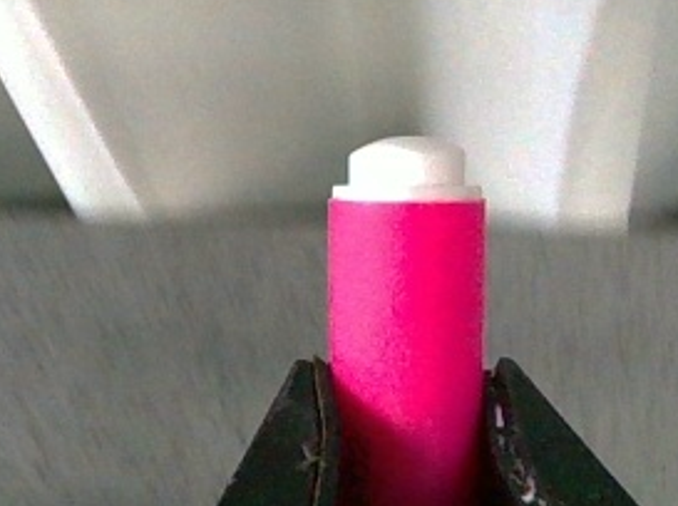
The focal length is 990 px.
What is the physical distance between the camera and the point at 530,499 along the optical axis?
80 mm

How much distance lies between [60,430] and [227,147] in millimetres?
124

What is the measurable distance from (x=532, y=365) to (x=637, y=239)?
71 millimetres

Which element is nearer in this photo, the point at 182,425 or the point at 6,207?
the point at 182,425

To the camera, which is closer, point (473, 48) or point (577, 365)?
point (473, 48)

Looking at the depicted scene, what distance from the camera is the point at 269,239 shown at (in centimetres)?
41.9

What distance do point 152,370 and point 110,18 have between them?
0.482 ft

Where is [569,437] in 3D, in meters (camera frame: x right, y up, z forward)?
(0.020, -0.016, 0.087)

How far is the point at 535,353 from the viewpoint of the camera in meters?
0.37

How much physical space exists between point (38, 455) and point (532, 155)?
0.21 m

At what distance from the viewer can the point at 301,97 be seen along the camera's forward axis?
37.8 cm

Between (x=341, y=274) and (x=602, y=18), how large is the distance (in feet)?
0.67

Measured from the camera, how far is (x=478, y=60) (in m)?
0.32

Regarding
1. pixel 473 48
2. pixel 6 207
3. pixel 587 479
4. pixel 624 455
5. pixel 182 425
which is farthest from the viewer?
pixel 6 207

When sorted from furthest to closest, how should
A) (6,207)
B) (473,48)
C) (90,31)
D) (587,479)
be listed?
(6,207), (473,48), (90,31), (587,479)

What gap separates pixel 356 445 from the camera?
0.307 feet

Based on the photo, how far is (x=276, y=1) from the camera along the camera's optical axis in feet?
1.11

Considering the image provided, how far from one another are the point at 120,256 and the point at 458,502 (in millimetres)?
350

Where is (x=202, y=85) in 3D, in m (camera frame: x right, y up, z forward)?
(-0.048, 0.059, 0.343)

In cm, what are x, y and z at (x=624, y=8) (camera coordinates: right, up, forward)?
(7.9, 6.8, 27.4)

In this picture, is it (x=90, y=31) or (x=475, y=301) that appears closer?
(x=475, y=301)

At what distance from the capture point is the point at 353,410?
0.09m

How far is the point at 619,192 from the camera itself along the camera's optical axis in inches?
14.10
